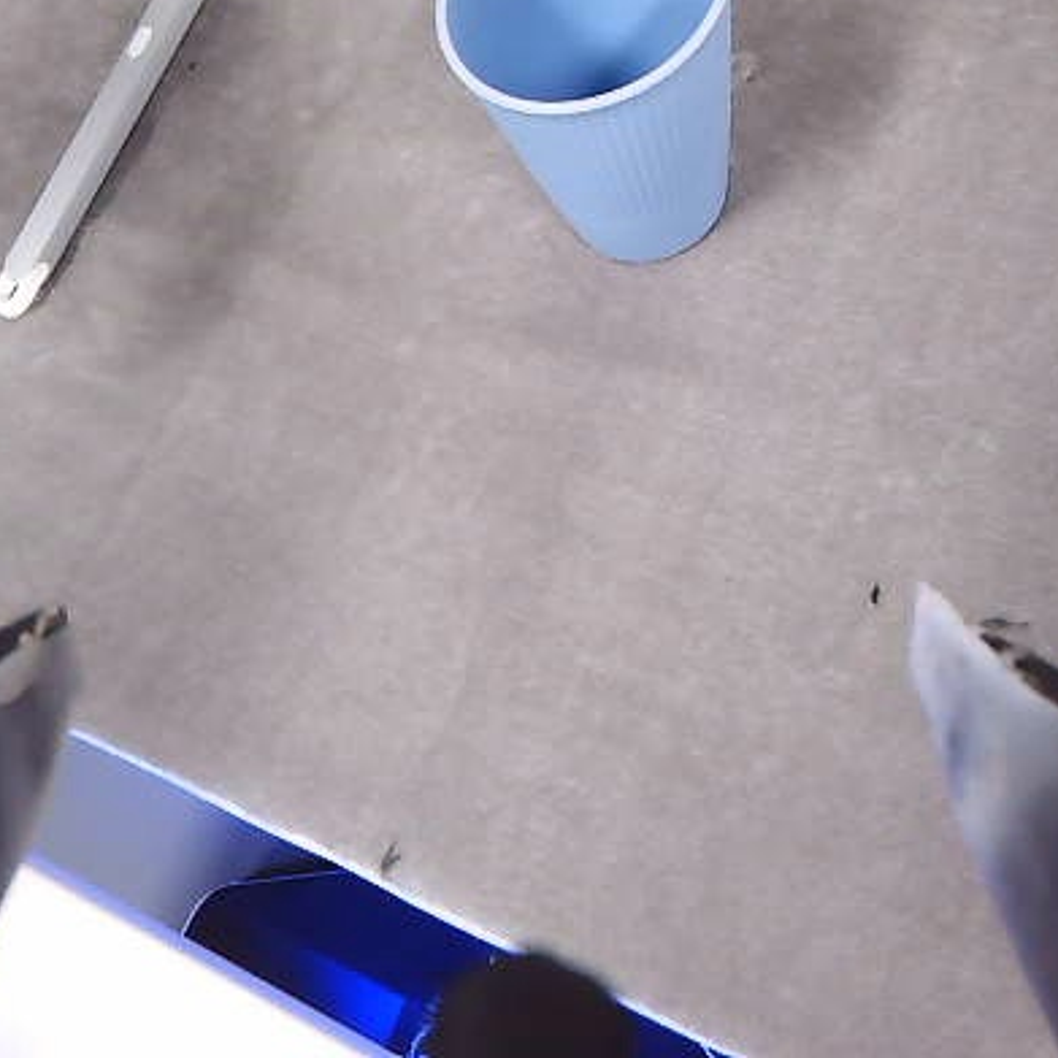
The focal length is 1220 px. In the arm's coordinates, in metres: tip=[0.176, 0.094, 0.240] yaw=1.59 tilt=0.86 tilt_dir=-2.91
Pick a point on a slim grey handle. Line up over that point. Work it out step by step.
Slim grey handle: pixel (177, 1)
Where the gripper would land: (703, 872)
Error right in the picture ~ -0.190 m
Error up in the picture ~ 0.334 m
Picture right, in the arm's axes = (cos(yaw), sin(yaw)) = (cos(1.59), sin(1.59)) = (-0.019, 1.000)
Picture up, in the arm's axes = (-sin(yaw), cos(yaw)) = (-1.000, -0.019)
Move = error right * picture right + error up * picture up = -0.190 * (-0.019, 1.000) + 0.334 * (-1.000, -0.019) = (-0.330, -0.196) m
Target = tip + move = (0.176, 0.094) + (-0.330, -0.196) = (-0.154, -0.102) m
Length of the move = sqrt((-0.330)**2 + (-0.196)**2) = 0.384 m
Lined up before moving (within 0.02 m)? 0.384 >= 0.02, so no
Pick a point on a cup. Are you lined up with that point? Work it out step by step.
Cup: pixel (585, 28)
Where the gripper would land: (703, 872)
Error right in the picture ~ -0.015 m
Error up in the picture ~ 0.246 m
Picture right, in the arm's axes = (cos(yaw), sin(yaw)) = (cos(1.59), sin(1.59)) = (-0.019, 1.000)
Picture up, in the arm's axes = (-sin(yaw), cos(yaw)) = (-1.000, -0.019)
Move = error right * picture right + error up * picture up = -0.015 * (-0.019, 1.000) + 0.246 * (-1.000, -0.019) = (-0.246, -0.020) m
Target = tip + move = (0.176, 0.094) + (-0.246, -0.020) = (-0.070, 0.074) m
Length of the move = sqrt((-0.246)**2 + (-0.020)**2) = 0.247 m
Lined up (within 0.02 m)? 0.247 >= 0.02, so no
